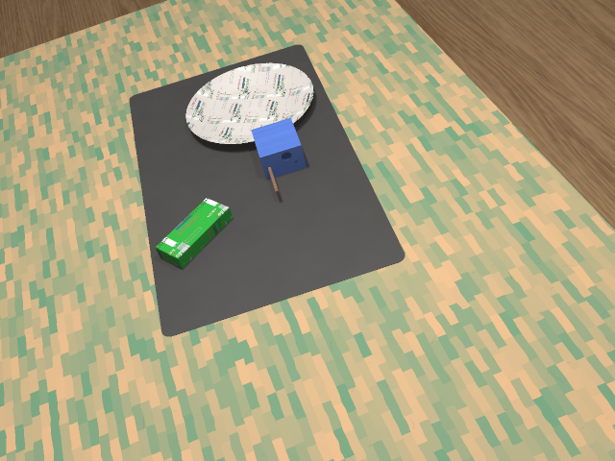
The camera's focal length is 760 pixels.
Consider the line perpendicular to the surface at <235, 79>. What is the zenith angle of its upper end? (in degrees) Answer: 21°
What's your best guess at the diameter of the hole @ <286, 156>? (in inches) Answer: 0.6 inches
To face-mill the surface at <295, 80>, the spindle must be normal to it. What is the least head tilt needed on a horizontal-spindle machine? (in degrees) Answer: 68°
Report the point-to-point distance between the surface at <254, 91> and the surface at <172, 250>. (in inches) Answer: 15.7 inches
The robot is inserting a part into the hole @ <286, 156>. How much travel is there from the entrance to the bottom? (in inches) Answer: 0.6 inches
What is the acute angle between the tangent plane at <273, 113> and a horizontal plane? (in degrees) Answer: 0°
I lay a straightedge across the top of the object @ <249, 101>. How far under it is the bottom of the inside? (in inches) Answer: 0.7 inches
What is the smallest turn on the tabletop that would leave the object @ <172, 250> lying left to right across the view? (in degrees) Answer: 53°
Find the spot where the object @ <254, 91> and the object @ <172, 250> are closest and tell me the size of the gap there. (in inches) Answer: 5.0 inches
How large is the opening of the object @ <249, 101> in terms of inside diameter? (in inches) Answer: 8.8 inches
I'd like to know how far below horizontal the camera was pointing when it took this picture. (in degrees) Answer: 45°
